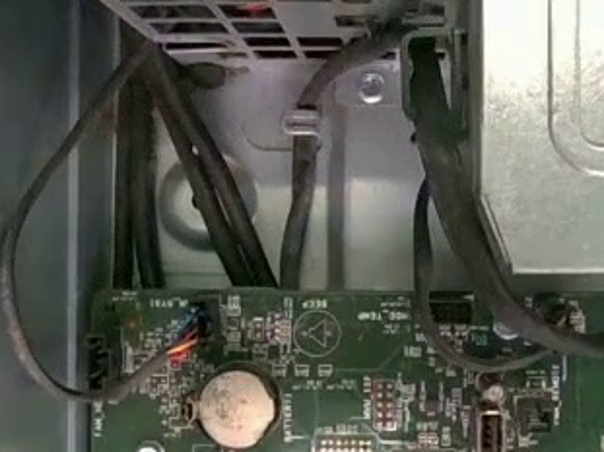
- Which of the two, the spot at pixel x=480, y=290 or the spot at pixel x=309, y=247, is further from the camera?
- The spot at pixel x=309, y=247.
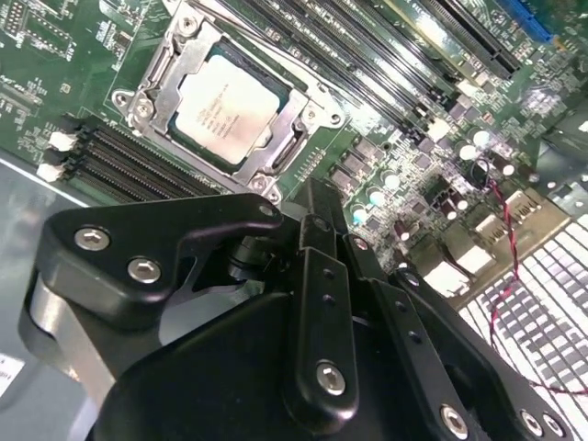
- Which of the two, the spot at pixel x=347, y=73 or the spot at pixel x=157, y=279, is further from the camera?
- The spot at pixel x=347, y=73.
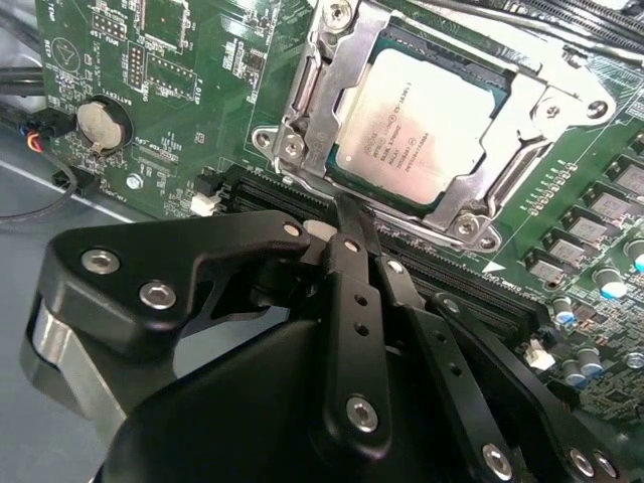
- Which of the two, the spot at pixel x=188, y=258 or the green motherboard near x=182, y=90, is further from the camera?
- The green motherboard near x=182, y=90.
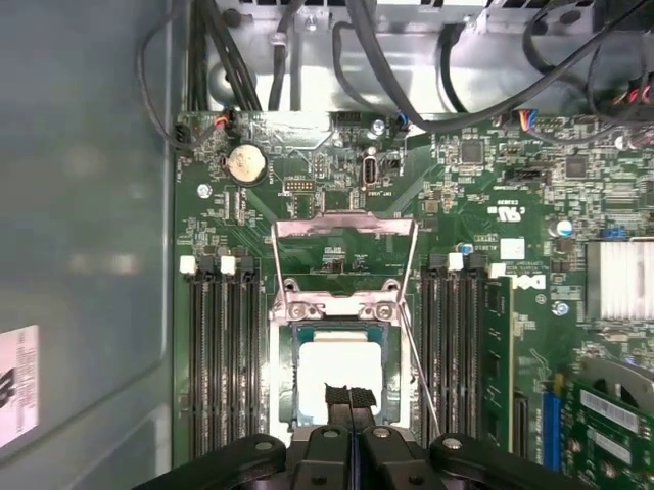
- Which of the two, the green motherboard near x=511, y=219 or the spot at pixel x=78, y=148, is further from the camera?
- The green motherboard near x=511, y=219.
